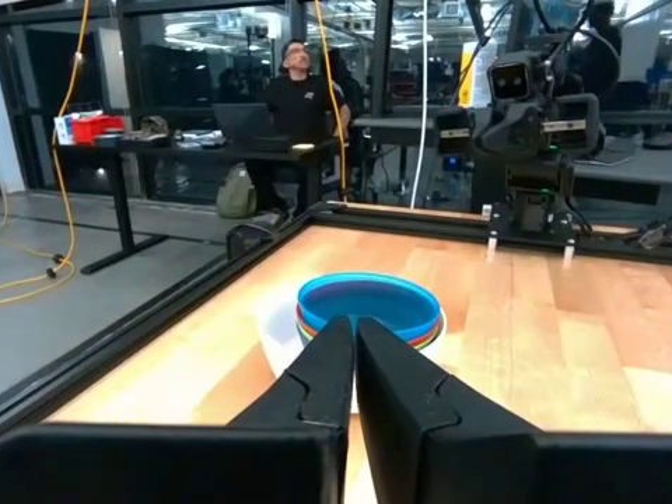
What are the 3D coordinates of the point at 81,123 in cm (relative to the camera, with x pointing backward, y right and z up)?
(-228.0, -133.0, 67.0)

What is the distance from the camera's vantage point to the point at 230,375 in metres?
0.39

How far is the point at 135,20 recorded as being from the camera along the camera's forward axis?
358.0 cm

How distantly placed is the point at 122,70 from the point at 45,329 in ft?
8.44

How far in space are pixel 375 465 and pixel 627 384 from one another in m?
0.41

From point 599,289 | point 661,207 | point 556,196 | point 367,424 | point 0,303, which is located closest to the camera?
point 367,424

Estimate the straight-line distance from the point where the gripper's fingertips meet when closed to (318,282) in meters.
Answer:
0.31

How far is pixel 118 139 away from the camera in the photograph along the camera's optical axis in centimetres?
220.8

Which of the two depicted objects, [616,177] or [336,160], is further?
[336,160]

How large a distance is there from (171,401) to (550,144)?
49.9 cm

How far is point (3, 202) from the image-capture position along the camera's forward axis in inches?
156.34

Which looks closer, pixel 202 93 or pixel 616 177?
pixel 616 177

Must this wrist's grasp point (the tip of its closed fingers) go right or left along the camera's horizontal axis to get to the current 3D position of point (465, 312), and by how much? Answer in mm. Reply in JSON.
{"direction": "right", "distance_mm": 142}

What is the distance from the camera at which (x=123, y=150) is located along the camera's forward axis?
7.228 ft

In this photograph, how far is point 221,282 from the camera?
1.830 ft

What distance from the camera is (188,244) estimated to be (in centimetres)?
311.2

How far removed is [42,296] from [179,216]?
1.50 metres

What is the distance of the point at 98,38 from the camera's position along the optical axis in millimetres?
3657

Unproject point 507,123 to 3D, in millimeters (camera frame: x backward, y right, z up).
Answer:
(-535, 196, 148)

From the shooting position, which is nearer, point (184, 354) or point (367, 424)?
point (367, 424)

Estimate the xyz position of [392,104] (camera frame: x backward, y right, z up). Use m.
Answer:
(-1.391, 0.169, 0.448)

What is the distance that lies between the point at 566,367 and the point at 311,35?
3.32m

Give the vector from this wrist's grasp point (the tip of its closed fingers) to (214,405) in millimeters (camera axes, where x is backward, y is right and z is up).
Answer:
(-244, -100, -102)

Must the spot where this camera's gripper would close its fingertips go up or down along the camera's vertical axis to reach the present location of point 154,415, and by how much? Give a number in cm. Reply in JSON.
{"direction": "down", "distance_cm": 10.5}

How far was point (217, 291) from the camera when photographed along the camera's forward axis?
0.55 metres

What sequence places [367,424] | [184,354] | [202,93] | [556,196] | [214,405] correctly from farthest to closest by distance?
[202,93], [556,196], [184,354], [214,405], [367,424]

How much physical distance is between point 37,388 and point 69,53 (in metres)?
4.47
